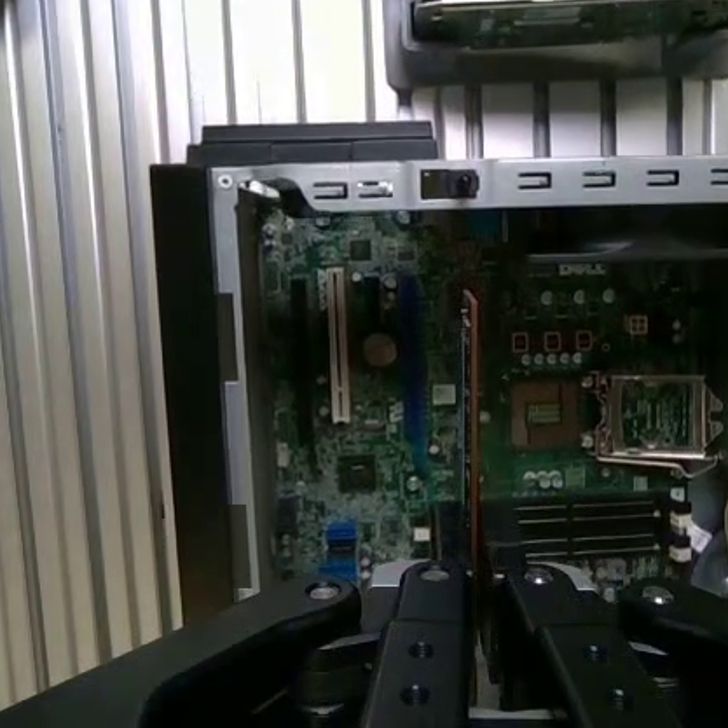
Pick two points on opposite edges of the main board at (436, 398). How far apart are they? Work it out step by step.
Real span ~ 24.2 cm
Edge pixels: (271, 396), (698, 402)
Span in the image = sqrt((698 - 271)**2 + (402 - 396)**2) = 427 px
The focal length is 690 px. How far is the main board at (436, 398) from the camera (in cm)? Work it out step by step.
Distance from the camera = focal length * real span / span in the image = 690 * 24.2 / 427 = 39.1 cm
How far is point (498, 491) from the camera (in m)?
0.406
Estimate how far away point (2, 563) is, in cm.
41.5
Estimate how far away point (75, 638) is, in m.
0.421
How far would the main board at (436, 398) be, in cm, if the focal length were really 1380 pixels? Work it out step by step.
Distance from the camera = focal length * real span / span in the image = 1380 * 24.2 / 427 = 78.2 cm
